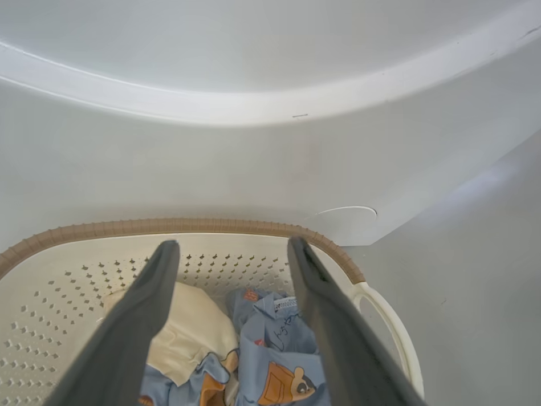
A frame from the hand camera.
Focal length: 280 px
Compared with the surface at (324, 84), is the surface at (257, 306) farther from the camera? Answer: Yes
Is the surface at (18, 53) out past 60 mm from the camera? Answer: Yes
The surface at (466, 120) vs the surface at (361, 85): is the first one nearer the camera? Answer: No
Would you say the surface at (506, 81) lies more than 400 mm from where the camera is? Answer: No
